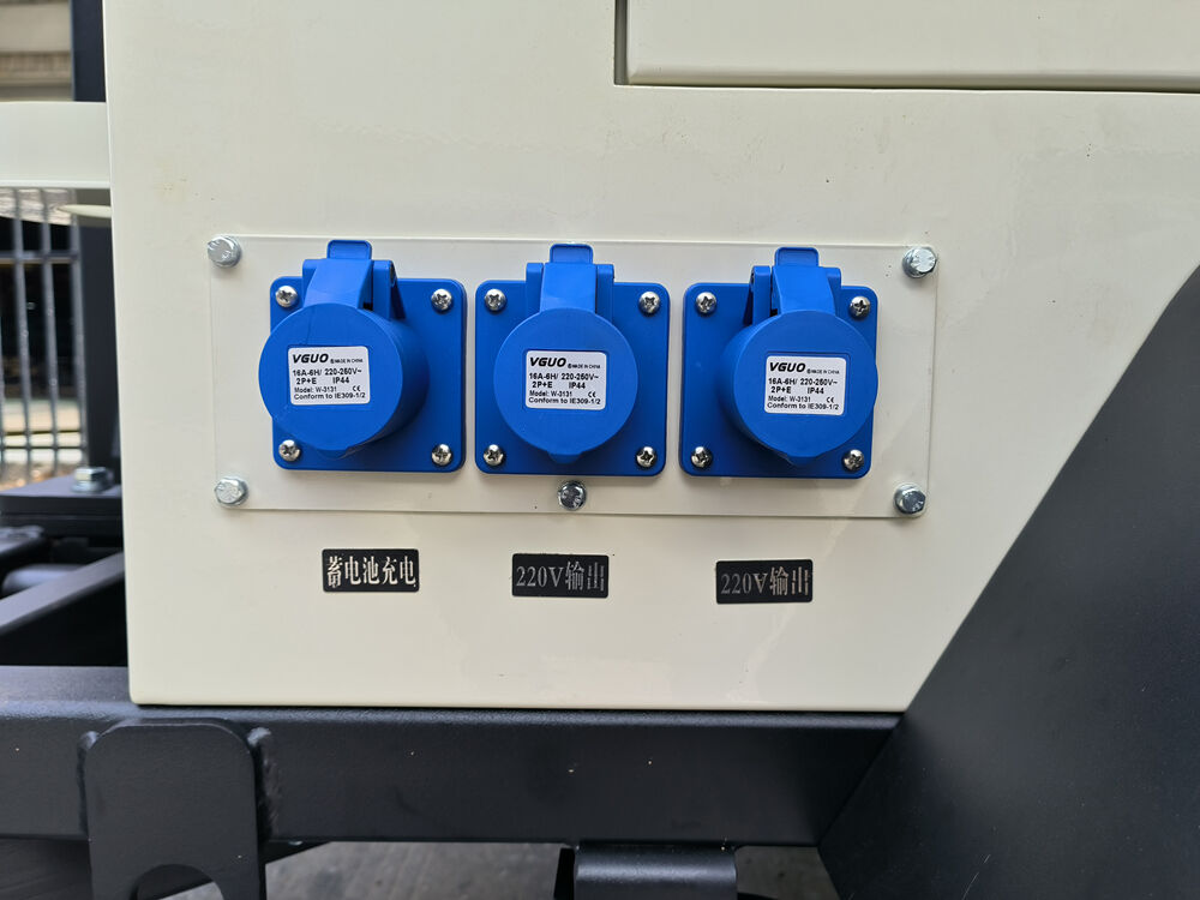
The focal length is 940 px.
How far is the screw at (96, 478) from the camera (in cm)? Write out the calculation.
Endpoints: (73, 479), (113, 479)
Actual size ≈ 2.9 cm
Apparent size = 113 - 73 = 40 px
Depth = focal length · actual size / apparent size = 940 · 2.9 / 40 = 68.2 cm
